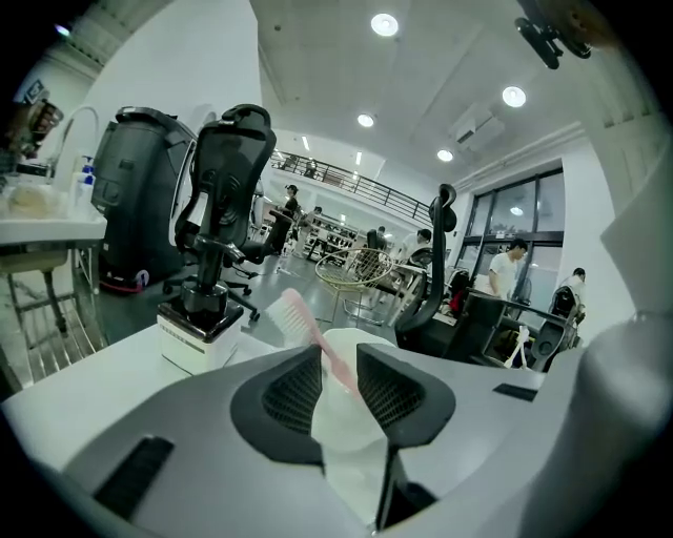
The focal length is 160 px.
1. From where this photo was taken, how far away is point [447, 293]? [meters] Roughly is fine.
~3.9 m
2. Relative to the camera, is point [427, 265] nearer than point [340, 193]? Yes or no?
yes
3. Let me check the distance from point [340, 193] to point [333, 192]. [meters] Roughly is fine.
~0.2 m
4. Estimate the distance that separates point [447, 293] and point [352, 152]. [meters] Roughly is fine.
~5.6 m
5. What's the length of the vector from point [311, 127] to point [427, 265]? [meters] Roughly is fine.
~5.8 m
6. How far does the camera sit from point [352, 152]? [meters] Roughly is fine.
~5.0 m
7. From this vantage point, how far off is point [333, 192]? [meters] Roughly is fine.
~5.2 m
8. Give the depth of point [366, 226] relative to the camera. [meters] Roughly is fine.
~5.4 m
